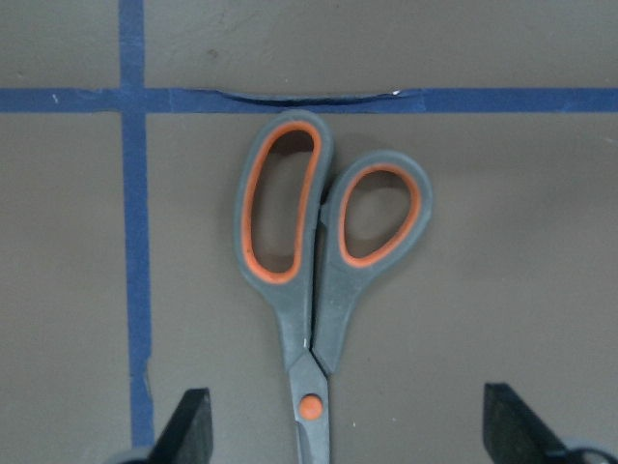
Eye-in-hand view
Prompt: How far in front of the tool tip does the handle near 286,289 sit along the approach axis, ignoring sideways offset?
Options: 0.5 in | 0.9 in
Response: 0.9 in

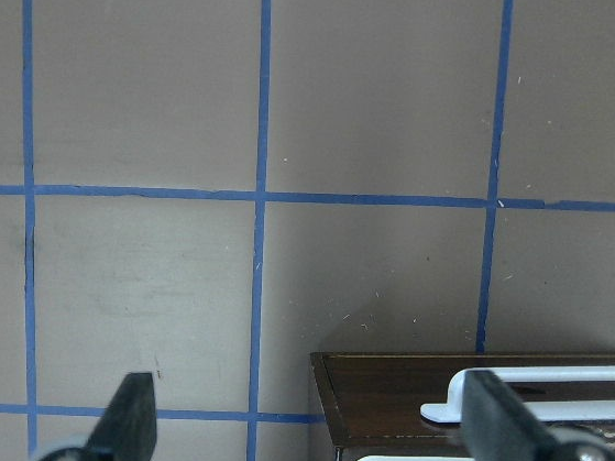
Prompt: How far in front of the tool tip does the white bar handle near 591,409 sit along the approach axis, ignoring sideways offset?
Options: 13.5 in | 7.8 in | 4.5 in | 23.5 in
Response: 7.8 in

